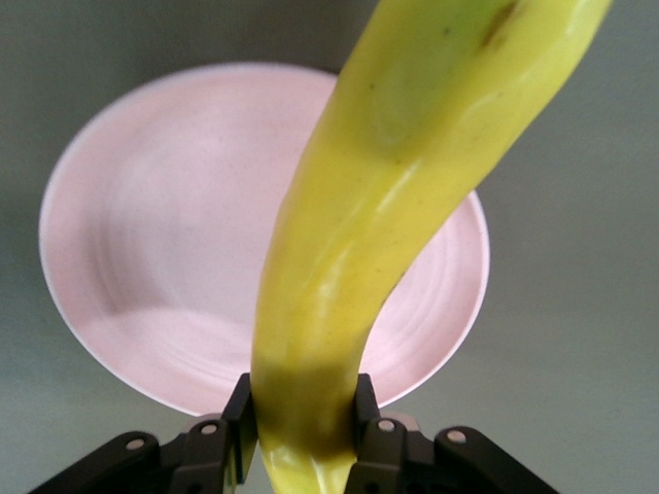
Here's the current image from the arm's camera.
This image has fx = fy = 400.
Compared with the spot at (x=425, y=28), is the spot at (x=305, y=291) farther from the camera? Write 1 for yes and 0 for no.
Answer: 1
how far away is the spot at (x=262, y=282) from the camera in this shot
Answer in mm. Roughly is fine.
Answer: 123
From where this photo was taken, how far away is the spot at (x=222, y=464) in mm? Roughly is fine.
Answer: 94
Which one is closer up, the spot at (x=208, y=311) or the spot at (x=524, y=188)?
Answer: spot at (x=524, y=188)
Estimate depth: the spot at (x=137, y=382). Answer in mm. Roughly is fine.
Answer: 214
How far would I have to move to get from the spot at (x=425, y=28) to the spot at (x=305, y=291) in a straight line in mm? Roughly is fine.
Answer: 69
